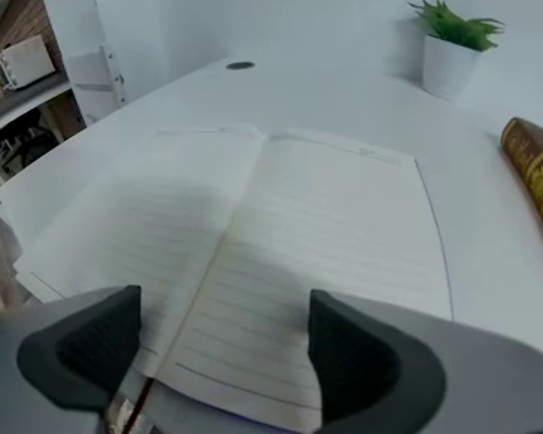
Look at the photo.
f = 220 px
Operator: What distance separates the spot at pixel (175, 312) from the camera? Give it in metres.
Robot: Maybe 0.117 metres.
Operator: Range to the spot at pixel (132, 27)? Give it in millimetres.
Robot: Close to 415 millimetres.
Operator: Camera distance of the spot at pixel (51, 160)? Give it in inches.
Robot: I'd say 8.2 inches.
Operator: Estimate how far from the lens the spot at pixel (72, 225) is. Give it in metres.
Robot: The camera is 0.145 metres from the spot at pixel (72, 225).
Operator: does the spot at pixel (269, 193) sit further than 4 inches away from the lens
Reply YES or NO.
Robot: YES
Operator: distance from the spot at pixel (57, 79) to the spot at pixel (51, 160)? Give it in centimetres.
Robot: They're about 116.5 centimetres apart.
